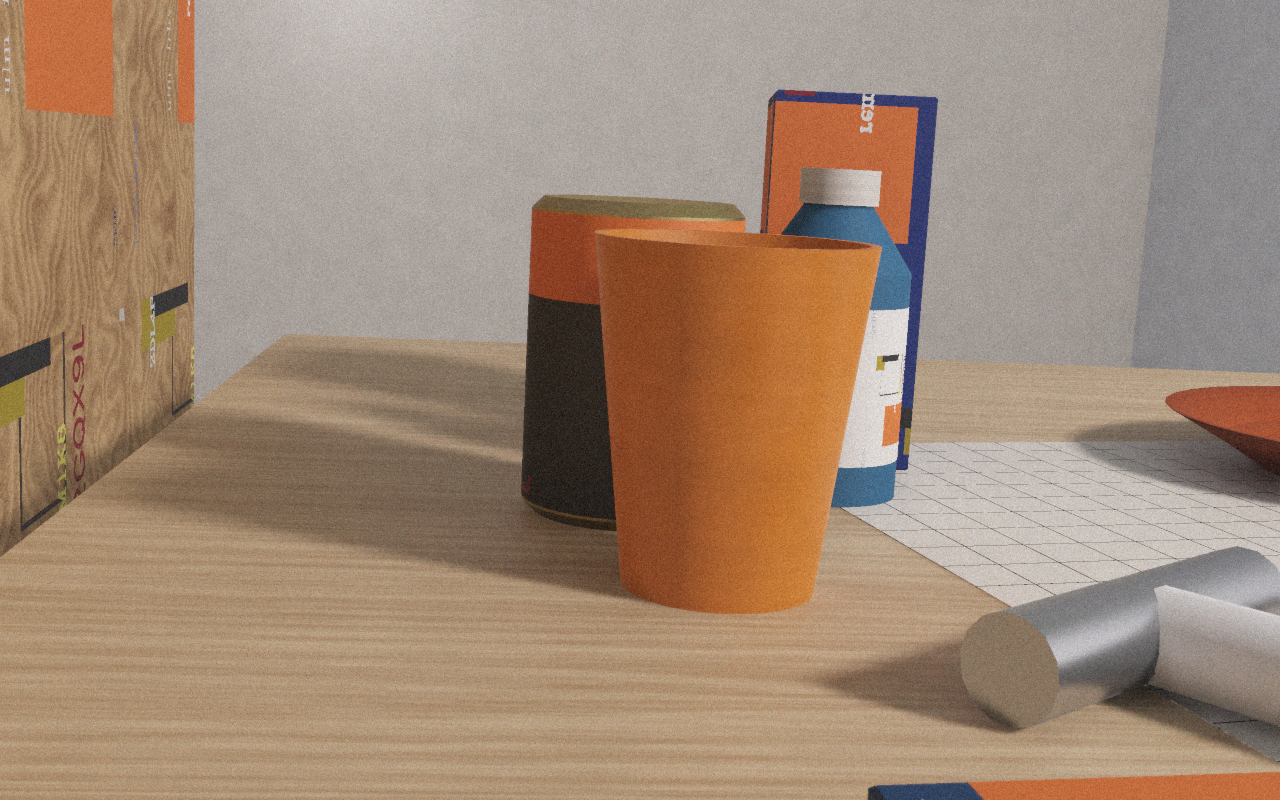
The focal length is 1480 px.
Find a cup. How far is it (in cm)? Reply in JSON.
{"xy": [728, 407], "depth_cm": 39.6}
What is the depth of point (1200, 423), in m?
0.64
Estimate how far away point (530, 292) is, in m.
0.51
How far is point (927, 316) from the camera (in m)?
4.03
